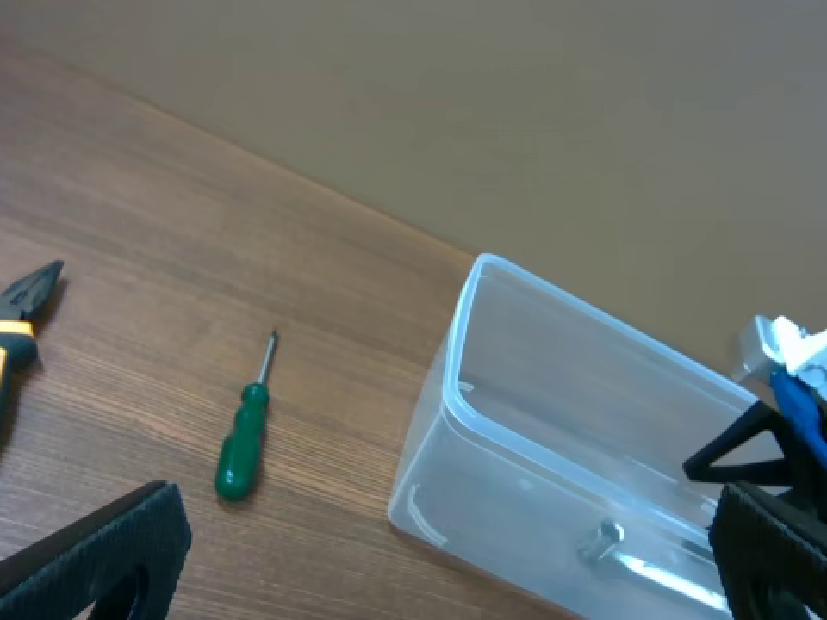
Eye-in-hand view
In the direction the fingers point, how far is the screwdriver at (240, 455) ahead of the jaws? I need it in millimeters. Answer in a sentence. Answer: The approach depth from the fingertips to the screwdriver at (240, 455) is about 141 mm.
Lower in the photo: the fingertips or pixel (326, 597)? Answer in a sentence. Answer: In the photo, pixel (326, 597) appears lower than the fingertips.
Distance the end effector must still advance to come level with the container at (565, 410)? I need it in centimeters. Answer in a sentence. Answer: The along-axis distance from the fingertips to the container at (565, 410) works out to 29 cm.
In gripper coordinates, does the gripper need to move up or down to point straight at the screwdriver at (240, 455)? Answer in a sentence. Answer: To aim directly at the screwdriver at (240, 455), the end effector must shift, in its own frame, down.
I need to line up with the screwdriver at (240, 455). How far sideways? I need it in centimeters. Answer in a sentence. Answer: Measured left/right from the fingertips, the screwdriver at (240, 455) sits 10 cm to the left.
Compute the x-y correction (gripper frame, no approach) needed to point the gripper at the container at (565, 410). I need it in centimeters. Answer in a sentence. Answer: In the gripper frame, pointing the fingers straight at the container at (565, 410) calls for a shift of 9 cm to the right and 19 cm down.
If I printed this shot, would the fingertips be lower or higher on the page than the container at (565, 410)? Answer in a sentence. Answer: In the shot, the fingertips appear lower than the container at (565, 410).
